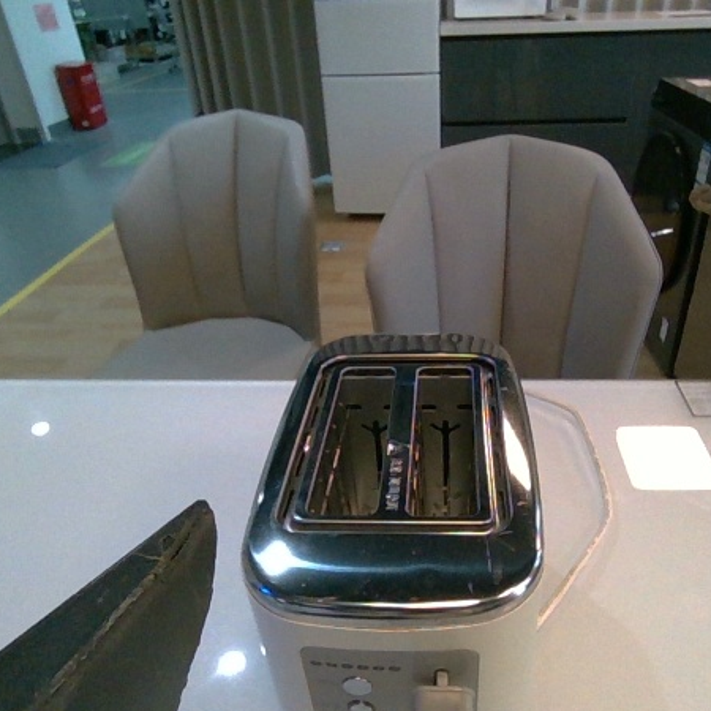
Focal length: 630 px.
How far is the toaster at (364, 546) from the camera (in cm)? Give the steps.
Physical size ≈ 14.3 cm
Opposite edges: (244, 546), (542, 546)
Size in the image = 542 - 244 = 298 px
Distance = focal length × physical size / size in the image = 630 × 14.3 / 298 = 30.2 cm
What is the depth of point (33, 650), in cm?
6.7
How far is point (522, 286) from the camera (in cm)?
115.0
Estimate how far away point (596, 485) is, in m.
0.607
